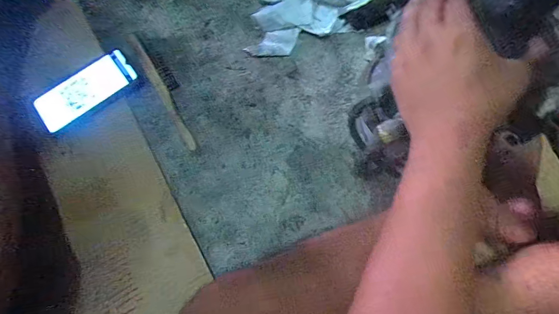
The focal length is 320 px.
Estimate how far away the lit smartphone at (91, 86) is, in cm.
50.3
